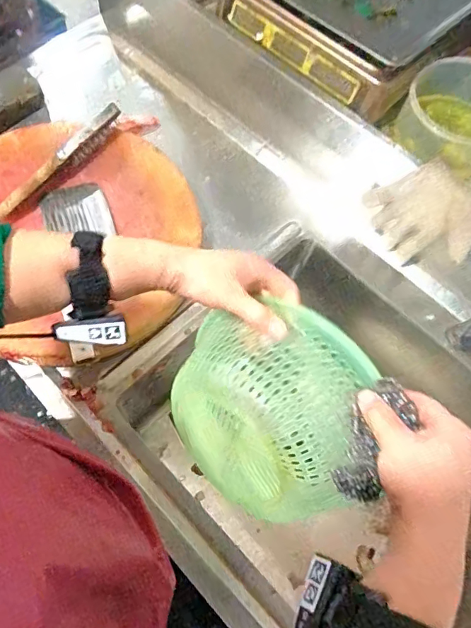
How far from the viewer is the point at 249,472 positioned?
446 mm

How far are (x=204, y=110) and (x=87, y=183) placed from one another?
0.897ft

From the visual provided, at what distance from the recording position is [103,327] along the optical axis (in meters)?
0.423

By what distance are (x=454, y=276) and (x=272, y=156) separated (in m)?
0.346

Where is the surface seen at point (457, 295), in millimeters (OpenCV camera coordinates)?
(323, -23, 749)

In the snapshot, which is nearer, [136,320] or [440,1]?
[136,320]

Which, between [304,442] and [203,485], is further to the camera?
[203,485]

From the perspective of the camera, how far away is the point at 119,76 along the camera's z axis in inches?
34.52

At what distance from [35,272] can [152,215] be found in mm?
350

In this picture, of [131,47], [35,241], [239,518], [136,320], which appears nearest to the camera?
[35,241]

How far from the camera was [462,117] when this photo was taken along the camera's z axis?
0.779 meters

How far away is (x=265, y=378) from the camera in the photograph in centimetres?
40.6

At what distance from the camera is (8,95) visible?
2.536 ft

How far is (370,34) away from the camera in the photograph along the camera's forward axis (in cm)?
70.8

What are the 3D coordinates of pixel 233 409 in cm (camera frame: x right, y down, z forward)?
(-0.5, 8.8, 41.9)

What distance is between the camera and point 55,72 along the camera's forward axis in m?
0.866

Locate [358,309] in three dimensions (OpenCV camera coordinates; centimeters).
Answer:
(20.5, -0.4, 84.6)

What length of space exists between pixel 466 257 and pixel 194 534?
1.698ft

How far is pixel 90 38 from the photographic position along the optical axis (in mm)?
921

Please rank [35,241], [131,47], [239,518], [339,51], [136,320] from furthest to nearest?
[131,47] > [239,518] > [339,51] > [136,320] > [35,241]

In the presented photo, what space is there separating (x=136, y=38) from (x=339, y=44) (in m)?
0.424

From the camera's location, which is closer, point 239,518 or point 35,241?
point 35,241

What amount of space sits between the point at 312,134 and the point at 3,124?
529 millimetres
